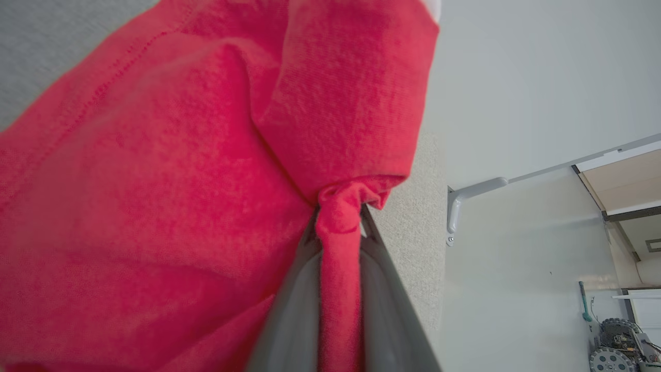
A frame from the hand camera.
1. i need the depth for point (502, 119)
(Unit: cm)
The z-distance from the camera to point (502, 119) is 59.8 centimeters.
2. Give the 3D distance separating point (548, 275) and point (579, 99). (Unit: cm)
The actual distance between point (548, 275) and point (579, 99) is close to 131.2 centimeters.
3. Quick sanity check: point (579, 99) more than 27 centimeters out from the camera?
Yes.
